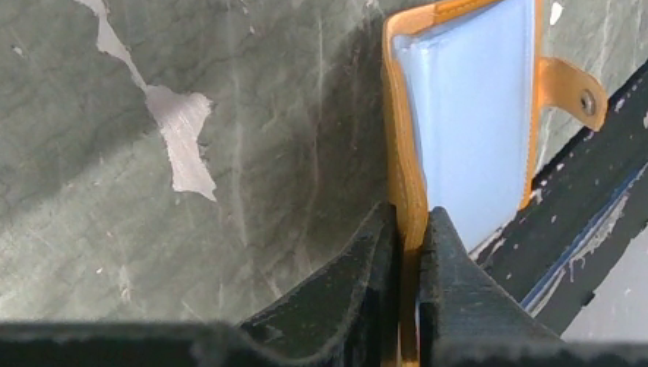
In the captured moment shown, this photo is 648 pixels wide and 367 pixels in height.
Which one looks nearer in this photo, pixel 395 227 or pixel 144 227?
pixel 395 227

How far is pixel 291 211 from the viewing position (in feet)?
0.71

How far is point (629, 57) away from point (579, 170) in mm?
70

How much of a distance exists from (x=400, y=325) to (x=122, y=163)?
0.09m

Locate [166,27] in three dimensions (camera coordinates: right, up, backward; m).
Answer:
(-0.040, 0.041, -0.170)

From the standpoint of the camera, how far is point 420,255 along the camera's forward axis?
0.12 metres

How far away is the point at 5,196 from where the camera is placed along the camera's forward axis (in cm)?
16.3

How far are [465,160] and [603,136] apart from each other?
17.0 cm

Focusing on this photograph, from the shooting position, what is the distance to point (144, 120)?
0.17 metres

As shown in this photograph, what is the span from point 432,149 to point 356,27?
5.0cm

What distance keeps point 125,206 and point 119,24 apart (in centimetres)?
4.8

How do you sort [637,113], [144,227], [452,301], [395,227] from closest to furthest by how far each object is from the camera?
[452,301]
[395,227]
[144,227]
[637,113]

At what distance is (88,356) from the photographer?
0.04 m

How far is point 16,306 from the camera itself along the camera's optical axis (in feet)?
0.57

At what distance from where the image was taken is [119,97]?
0.556 feet

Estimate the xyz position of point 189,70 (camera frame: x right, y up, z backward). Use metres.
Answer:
(-0.035, 0.031, -0.178)

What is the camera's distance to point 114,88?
0.17 m

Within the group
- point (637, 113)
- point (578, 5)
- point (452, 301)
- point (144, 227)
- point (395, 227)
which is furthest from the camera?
point (637, 113)

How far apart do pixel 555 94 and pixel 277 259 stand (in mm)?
125

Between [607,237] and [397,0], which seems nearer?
[397,0]

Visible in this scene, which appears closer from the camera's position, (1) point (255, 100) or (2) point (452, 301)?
(2) point (452, 301)

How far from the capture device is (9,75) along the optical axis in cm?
15.4

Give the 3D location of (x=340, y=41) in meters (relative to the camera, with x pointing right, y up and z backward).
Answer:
(0.006, 0.046, -0.204)
